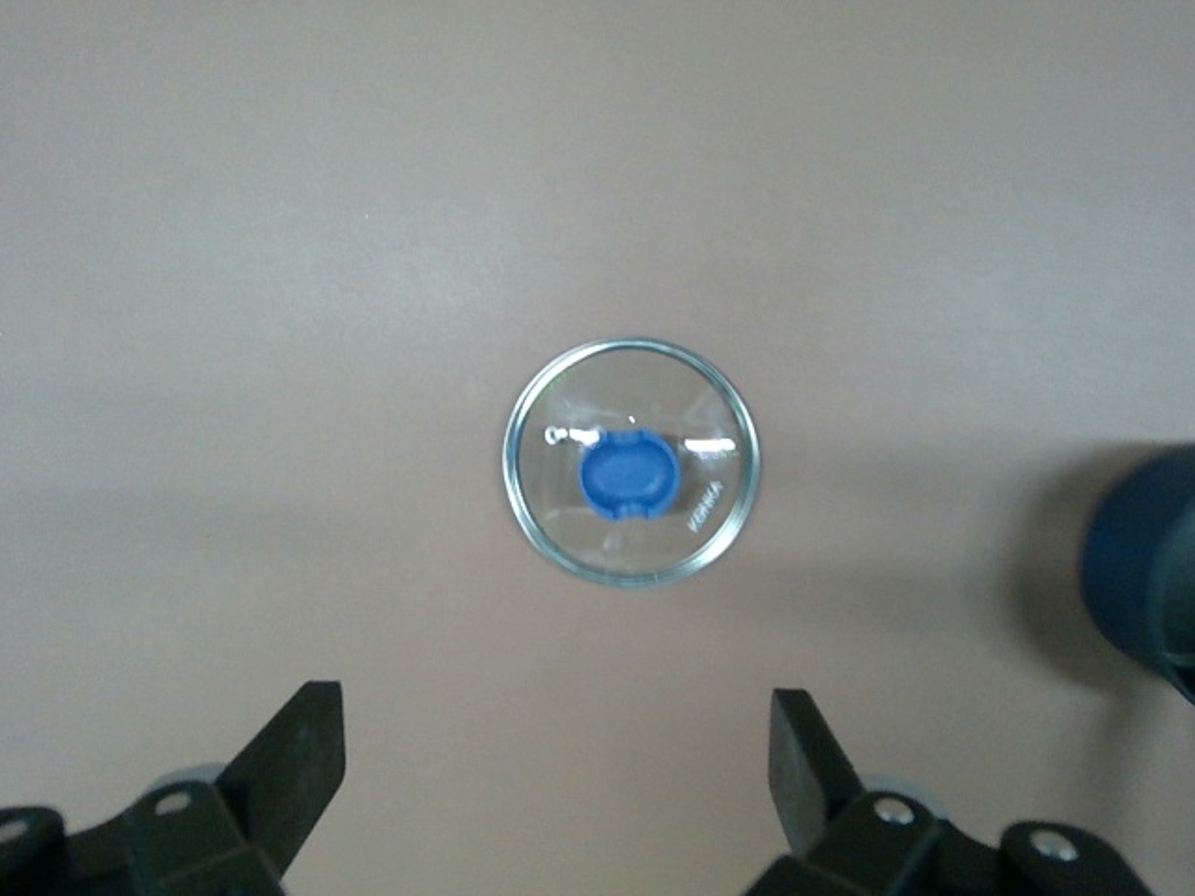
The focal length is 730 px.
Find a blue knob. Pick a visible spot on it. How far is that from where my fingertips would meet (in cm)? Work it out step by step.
Where the fingertips would meet: pixel (558, 729), depth ≈ 16.4 cm
Blue knob: pixel (628, 475), depth ≈ 44.6 cm
Forward = object depth - fingertip depth = 44.6 - 16.4 = 28.2 cm
Right of the fingertips ≈ 2.6 cm
Down from the fingertips ≈ -5.0 cm
Total distance = √(forward² + right² + down²) = √(28.2² + 2.6² + (-5.0)²) = 28.8 cm
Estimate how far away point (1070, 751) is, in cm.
50.2
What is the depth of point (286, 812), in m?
0.123
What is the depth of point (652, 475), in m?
0.444
